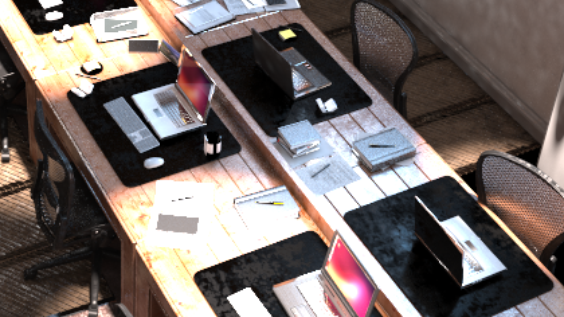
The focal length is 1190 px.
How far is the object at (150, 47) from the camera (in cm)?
695.8
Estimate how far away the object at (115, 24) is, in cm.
714.8
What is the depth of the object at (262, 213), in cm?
594.1
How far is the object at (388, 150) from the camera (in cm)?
638.5
